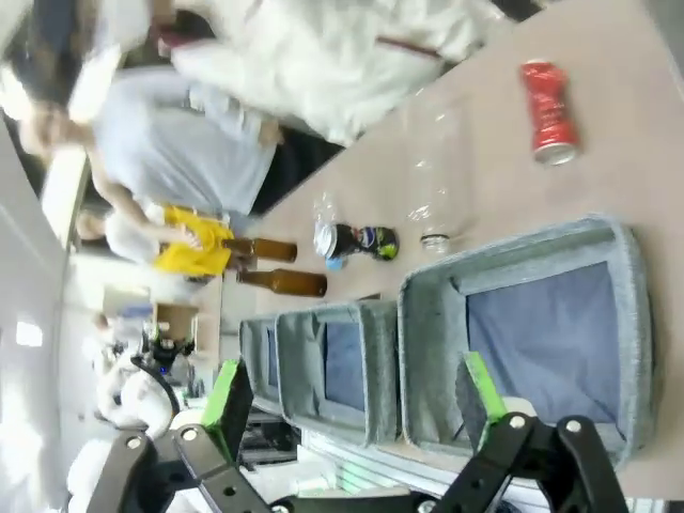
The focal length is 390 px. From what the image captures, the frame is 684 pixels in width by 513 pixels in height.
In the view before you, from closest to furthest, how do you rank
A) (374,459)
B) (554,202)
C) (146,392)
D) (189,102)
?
(554,202) < (374,459) < (146,392) < (189,102)

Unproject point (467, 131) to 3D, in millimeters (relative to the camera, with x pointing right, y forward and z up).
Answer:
(179, 518, 191)

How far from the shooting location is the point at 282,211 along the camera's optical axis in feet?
3.601

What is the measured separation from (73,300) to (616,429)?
5750mm

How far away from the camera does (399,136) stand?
25.97 inches

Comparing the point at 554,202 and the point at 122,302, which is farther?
the point at 122,302

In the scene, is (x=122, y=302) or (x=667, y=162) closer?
(x=667, y=162)

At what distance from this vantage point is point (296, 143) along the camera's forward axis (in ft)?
3.952

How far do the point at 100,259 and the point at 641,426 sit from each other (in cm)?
589.0

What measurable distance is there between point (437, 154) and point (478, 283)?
222 millimetres

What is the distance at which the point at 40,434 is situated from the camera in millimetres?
3093

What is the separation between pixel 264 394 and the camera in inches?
39.37

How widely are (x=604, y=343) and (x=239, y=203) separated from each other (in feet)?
3.634

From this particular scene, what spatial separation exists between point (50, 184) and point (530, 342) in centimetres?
510.1

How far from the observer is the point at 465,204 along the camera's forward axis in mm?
512

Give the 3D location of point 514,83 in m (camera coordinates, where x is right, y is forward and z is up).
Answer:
(0.229, 0.445, 0.241)

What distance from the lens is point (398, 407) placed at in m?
0.539

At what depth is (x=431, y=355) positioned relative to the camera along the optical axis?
19.05 inches

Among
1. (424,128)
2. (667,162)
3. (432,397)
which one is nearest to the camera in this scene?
(667,162)

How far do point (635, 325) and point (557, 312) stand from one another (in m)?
0.137

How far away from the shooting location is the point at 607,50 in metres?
0.322

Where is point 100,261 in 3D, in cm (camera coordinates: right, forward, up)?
(-344.7, 480.4, 4.8)
